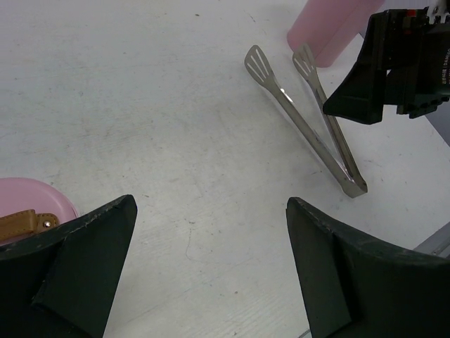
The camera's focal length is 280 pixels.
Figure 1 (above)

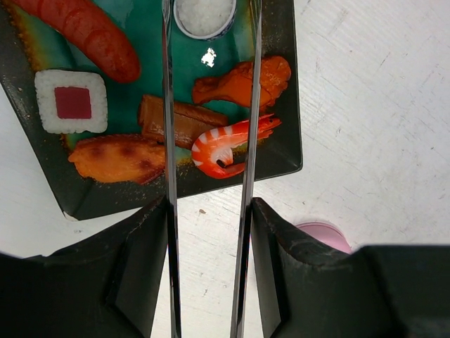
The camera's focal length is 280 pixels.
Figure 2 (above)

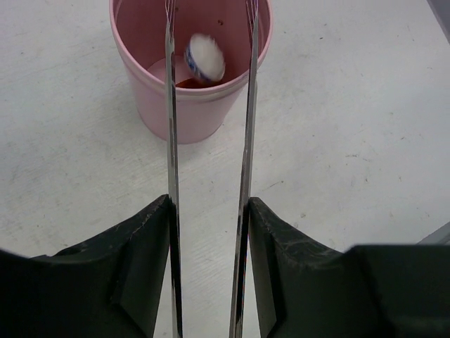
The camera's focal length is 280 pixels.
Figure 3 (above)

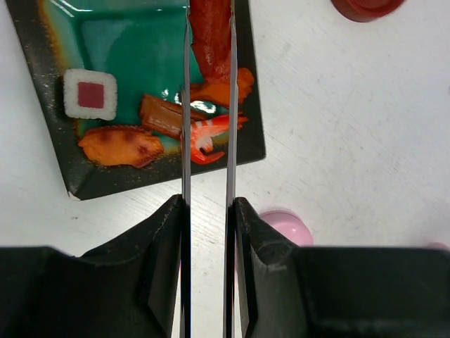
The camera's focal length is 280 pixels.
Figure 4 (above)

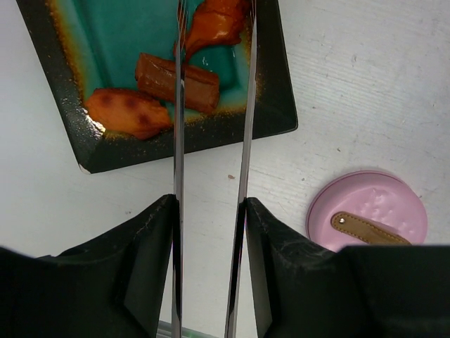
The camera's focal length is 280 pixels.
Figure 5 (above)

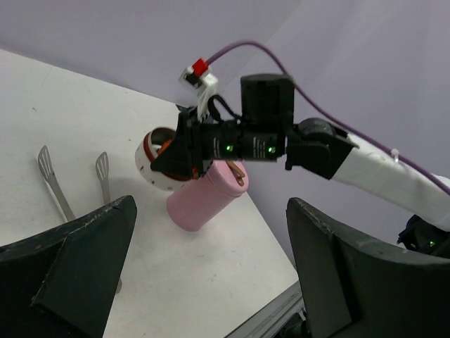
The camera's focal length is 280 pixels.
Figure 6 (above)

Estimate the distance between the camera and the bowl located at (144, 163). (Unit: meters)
0.471

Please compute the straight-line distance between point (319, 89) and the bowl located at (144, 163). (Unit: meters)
0.623

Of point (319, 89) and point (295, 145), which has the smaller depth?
point (295, 145)

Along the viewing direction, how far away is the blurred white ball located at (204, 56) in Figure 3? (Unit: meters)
0.246

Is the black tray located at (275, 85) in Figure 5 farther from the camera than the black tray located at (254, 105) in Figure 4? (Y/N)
N

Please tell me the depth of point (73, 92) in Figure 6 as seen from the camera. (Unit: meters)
0.643

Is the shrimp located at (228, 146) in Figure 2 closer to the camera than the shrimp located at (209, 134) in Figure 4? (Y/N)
Y

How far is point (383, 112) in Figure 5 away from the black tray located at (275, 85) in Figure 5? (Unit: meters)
0.106

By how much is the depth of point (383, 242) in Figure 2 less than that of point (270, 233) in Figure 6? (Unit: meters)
0.526

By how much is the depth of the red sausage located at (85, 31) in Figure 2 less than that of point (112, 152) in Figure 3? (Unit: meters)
0.135

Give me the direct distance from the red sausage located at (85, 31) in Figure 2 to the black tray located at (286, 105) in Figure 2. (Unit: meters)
0.149

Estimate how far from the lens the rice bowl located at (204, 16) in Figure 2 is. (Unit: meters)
0.198

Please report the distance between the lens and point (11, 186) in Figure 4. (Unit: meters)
0.269

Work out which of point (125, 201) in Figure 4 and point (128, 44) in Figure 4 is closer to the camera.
point (128, 44) in Figure 4

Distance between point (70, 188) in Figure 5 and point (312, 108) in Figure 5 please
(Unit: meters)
0.265

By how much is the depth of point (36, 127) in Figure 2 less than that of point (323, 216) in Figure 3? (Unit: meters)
0.141

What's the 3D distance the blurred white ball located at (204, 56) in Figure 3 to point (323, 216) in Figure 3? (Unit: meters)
0.232

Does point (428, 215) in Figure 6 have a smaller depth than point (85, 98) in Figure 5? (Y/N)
N

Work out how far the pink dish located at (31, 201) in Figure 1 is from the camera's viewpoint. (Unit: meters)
0.244

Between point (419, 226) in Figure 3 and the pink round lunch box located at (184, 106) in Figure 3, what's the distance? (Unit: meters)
0.355

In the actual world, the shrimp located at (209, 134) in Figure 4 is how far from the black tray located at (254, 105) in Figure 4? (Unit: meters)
0.058

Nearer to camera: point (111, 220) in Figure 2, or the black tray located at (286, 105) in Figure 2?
black tray located at (286, 105) in Figure 2

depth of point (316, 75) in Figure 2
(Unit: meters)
0.239

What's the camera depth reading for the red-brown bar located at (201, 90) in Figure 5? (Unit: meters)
0.234

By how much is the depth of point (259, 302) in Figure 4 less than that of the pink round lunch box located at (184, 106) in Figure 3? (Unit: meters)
0.140

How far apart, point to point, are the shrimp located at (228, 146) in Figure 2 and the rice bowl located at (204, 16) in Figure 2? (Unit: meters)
0.096

